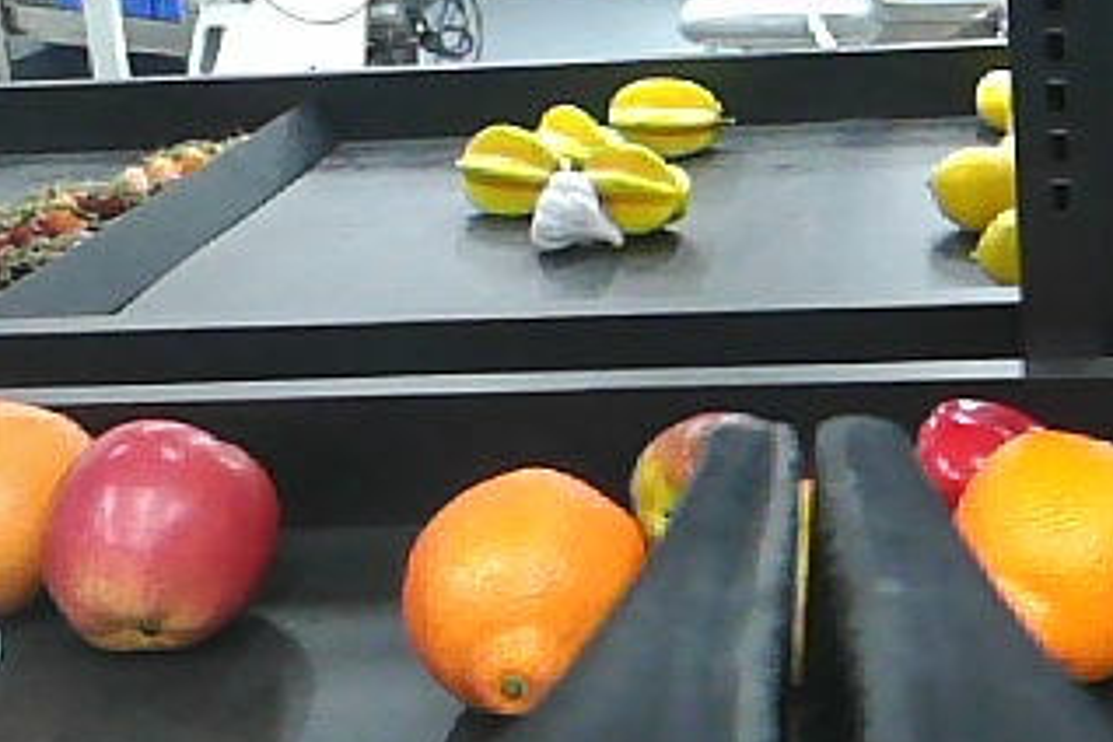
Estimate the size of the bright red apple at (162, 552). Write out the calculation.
True size ≈ 9.3 cm
Edge pixels: (162, 421), (162, 649)
Apparent size = 649 - 421 = 228 px
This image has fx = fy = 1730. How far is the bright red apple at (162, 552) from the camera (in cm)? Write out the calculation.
Depth = focal length * true size / apparent size = 1730 * 9.3 / 228 = 70.6 cm
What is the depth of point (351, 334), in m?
0.94
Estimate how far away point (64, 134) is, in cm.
166.1
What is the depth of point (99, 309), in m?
1.18
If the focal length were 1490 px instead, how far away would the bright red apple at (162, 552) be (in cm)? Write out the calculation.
Depth = focal length * true size / apparent size = 1490 * 9.3 / 228 = 60.8 cm
